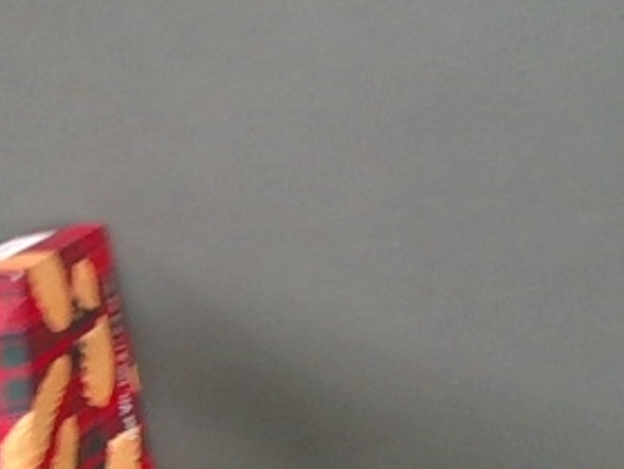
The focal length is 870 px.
What's the camera's distance to point 584,16?
Approximately 37.5 centimetres.
Which of the two, point 7,313 or point 353,212, is further from the camera?
Point 353,212.
Depth to point 135,223, please.
Approximately 39.5 centimetres.
What's the range from the camera to point 447,171?
Approximately 38.5 centimetres.
